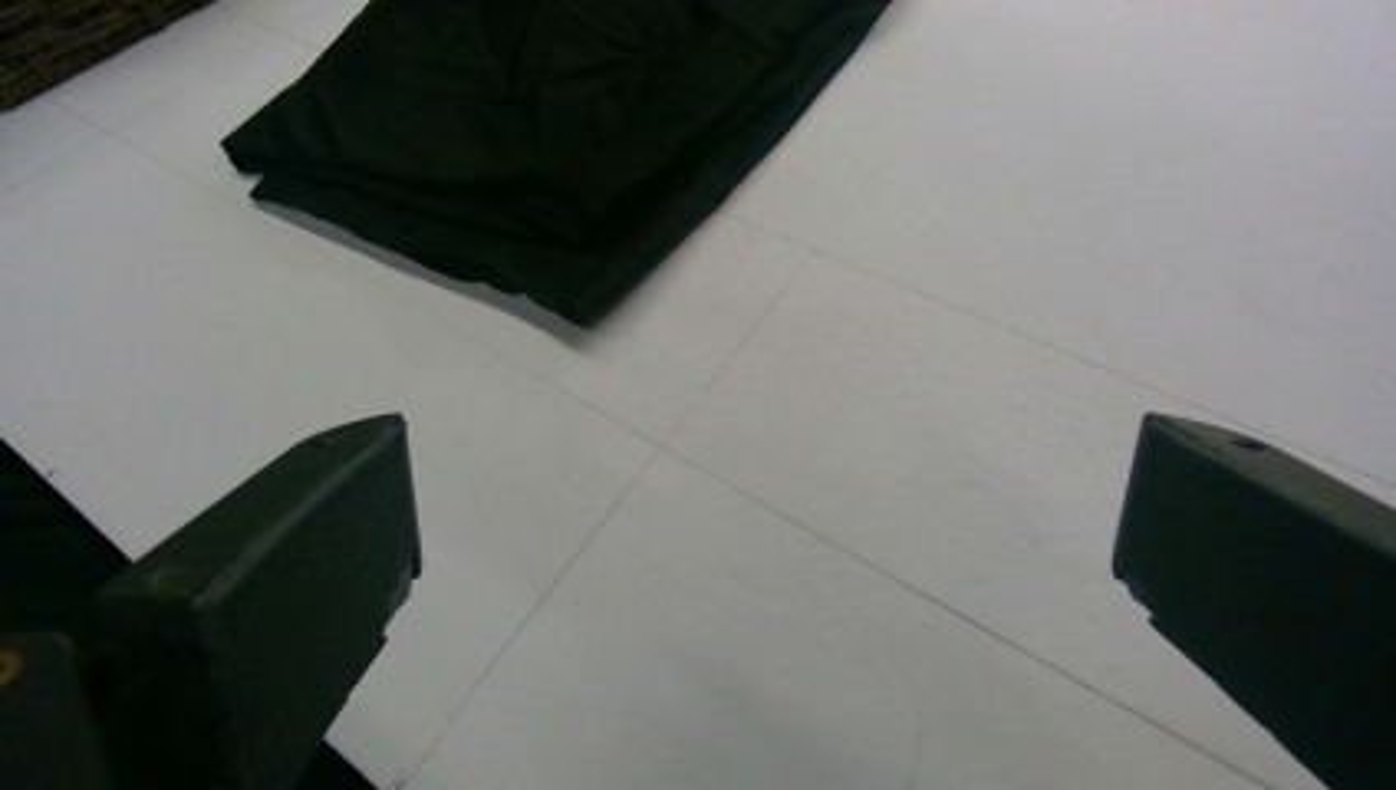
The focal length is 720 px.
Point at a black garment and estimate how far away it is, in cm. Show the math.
Position in the image: (521, 136)
Opposite edges: (232, 161), (758, 161)
Span in the image = 758 − 232 = 526 px
Physical span ≈ 21.5 cm
Depth = focal length × physical span ÷ span in the image = 720 × 21.5 ÷ 526 = 29.4 cm
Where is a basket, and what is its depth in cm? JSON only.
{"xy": [60, 34], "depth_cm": 33.0}
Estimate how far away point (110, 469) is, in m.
0.217
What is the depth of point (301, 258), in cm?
26.4
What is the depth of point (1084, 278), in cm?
23.9
